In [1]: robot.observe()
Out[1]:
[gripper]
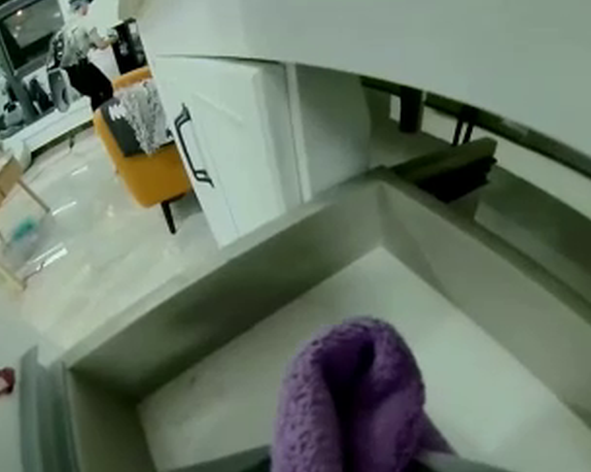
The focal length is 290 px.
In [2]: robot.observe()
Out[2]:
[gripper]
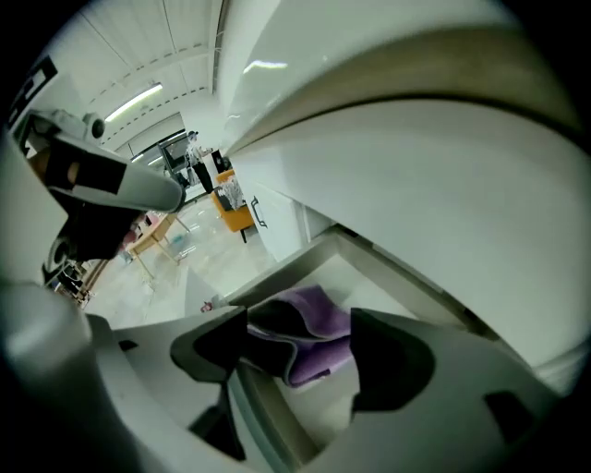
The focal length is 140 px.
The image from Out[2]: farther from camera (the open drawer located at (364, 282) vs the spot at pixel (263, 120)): The open drawer located at (364, 282)
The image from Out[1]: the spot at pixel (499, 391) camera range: 0.114 m
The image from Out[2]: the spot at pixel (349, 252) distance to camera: 0.220 m
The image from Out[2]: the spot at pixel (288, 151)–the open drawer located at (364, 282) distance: 0.216 m
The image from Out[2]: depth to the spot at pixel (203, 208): 2.542 m
